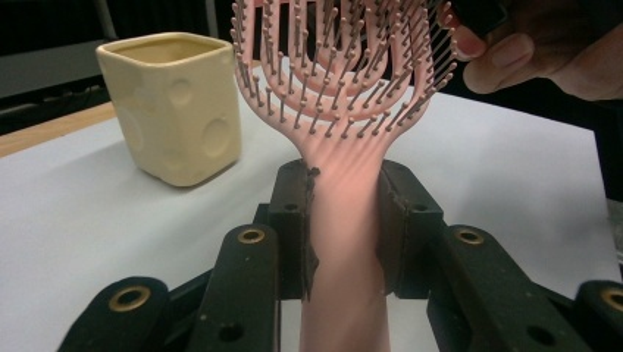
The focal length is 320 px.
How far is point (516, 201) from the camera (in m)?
0.29
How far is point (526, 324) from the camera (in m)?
0.05
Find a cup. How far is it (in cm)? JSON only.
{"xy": [168, 69], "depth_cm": 21.4}
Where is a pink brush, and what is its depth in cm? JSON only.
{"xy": [343, 99], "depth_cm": 9.3}
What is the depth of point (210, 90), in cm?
24.9
